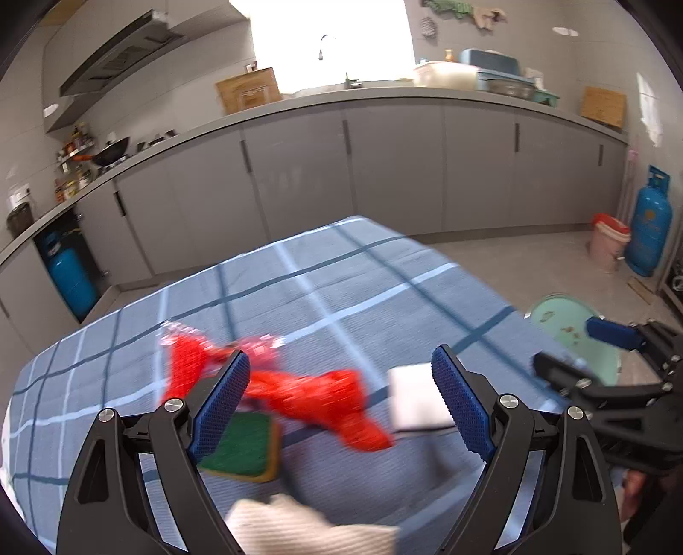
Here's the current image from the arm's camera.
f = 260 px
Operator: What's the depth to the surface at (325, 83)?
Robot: The depth is 1238 mm.
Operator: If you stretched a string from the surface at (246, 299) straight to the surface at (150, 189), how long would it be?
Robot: The distance is about 1190 mm.
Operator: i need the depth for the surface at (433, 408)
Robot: Approximately 160 mm.
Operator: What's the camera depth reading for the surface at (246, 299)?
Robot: Depth: 327 mm.
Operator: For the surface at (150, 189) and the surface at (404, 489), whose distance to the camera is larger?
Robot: I'd go with the surface at (150, 189).
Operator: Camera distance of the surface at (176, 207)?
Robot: The surface at (176, 207) sits about 1099 mm away.
